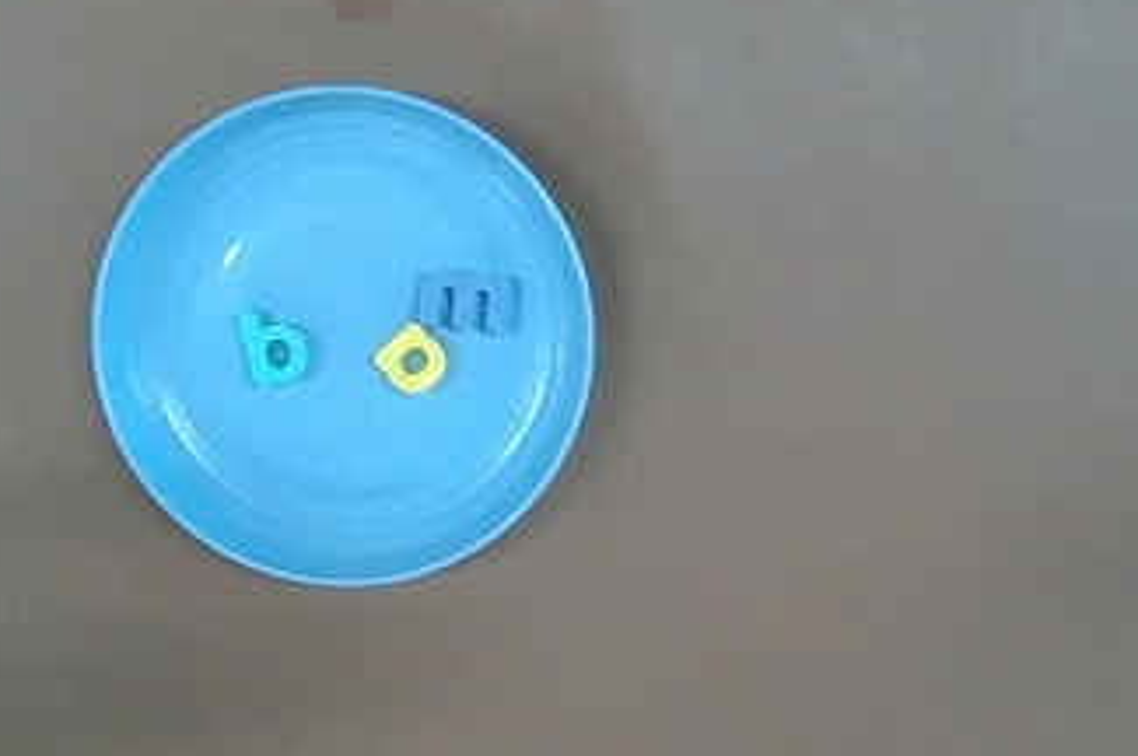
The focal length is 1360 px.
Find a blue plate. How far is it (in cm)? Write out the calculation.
Location: (330, 218)
Edges: (96, 336), (593, 336)
Apparent size = 593 - 96 = 497 px
Physical size ≈ 19.7 cm
Depth = focal length * physical size / apparent size = 1360 * 19.7 / 497 = 53.9 cm
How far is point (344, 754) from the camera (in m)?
0.575
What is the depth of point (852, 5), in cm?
54.4
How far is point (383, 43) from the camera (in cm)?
54.7
